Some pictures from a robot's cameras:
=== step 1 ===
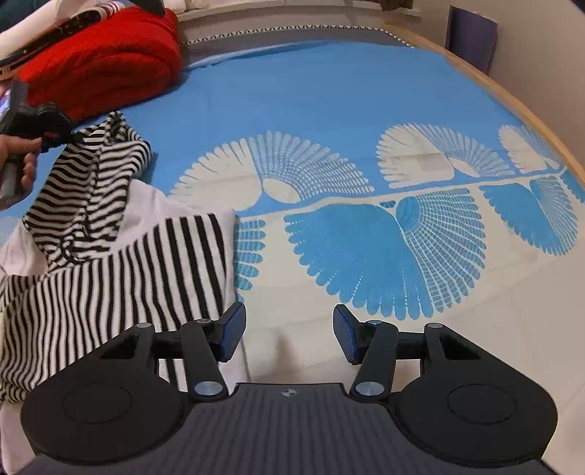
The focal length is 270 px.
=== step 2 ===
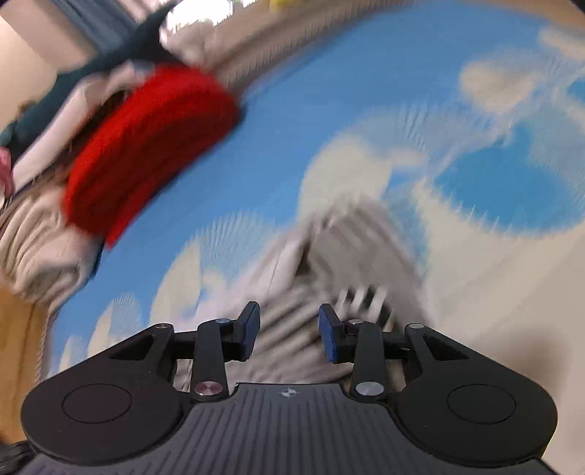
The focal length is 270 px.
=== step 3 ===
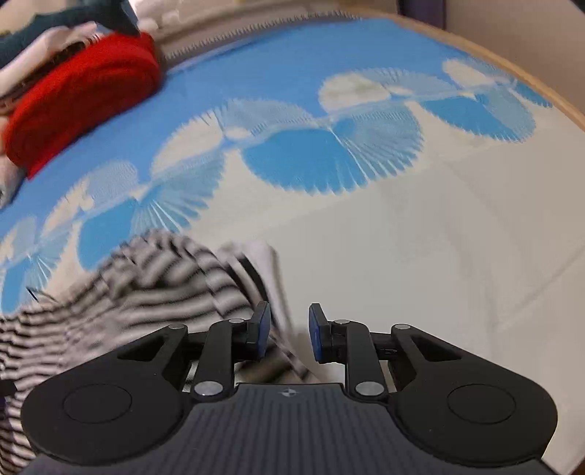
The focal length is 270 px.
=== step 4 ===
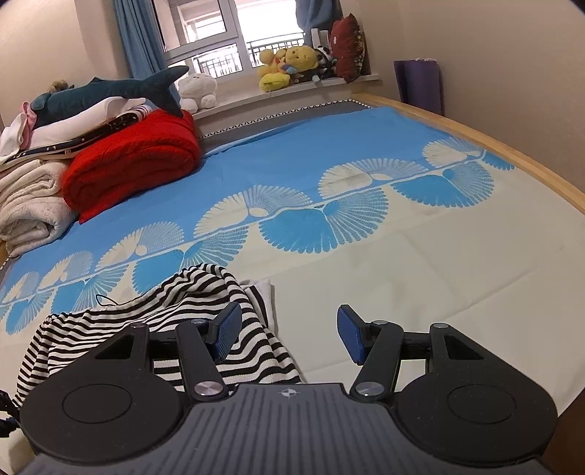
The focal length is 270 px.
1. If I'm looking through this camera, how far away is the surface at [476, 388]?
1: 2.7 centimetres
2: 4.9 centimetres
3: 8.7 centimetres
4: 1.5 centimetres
2: 4.9 centimetres
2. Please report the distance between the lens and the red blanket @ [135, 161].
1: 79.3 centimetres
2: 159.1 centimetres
1: 79.3 centimetres
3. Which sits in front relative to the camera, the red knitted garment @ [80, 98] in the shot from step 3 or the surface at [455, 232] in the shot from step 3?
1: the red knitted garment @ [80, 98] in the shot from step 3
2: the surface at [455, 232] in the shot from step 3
2: the surface at [455, 232] in the shot from step 3
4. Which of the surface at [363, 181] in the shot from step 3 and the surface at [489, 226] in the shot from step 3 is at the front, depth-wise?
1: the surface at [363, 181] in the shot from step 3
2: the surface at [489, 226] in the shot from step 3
2: the surface at [489, 226] in the shot from step 3
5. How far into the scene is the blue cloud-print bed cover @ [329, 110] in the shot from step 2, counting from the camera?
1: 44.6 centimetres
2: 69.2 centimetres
1: 44.6 centimetres
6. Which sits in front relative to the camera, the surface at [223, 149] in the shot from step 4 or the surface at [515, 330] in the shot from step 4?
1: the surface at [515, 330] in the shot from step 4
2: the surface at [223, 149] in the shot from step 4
1: the surface at [515, 330] in the shot from step 4
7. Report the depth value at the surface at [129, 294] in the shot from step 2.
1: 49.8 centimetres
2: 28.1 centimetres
1: 49.8 centimetres
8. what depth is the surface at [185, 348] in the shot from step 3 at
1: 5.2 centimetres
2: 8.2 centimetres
2: 8.2 centimetres
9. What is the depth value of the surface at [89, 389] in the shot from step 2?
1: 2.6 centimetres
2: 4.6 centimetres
2: 4.6 centimetres
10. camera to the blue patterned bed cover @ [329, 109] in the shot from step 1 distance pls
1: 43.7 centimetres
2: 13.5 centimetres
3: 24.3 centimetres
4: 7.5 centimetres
1: 43.7 centimetres
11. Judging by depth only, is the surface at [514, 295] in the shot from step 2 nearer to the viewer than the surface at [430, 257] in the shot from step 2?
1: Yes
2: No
1: Yes
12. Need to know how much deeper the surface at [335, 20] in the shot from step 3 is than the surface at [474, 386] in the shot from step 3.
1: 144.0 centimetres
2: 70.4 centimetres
2: 70.4 centimetres
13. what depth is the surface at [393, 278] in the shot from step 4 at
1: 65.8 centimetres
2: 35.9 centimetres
2: 35.9 centimetres
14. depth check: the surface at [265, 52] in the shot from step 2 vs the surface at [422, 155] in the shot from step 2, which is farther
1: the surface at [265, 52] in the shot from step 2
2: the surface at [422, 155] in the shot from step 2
1: the surface at [265, 52] in the shot from step 2
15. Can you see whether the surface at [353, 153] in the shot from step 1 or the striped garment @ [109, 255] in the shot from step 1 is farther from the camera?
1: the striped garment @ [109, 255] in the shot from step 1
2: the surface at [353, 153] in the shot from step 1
2: the surface at [353, 153] in the shot from step 1
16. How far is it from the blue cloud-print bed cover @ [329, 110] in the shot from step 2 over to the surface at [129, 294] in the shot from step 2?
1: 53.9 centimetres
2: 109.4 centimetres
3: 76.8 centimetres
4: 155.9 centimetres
1: 53.9 centimetres
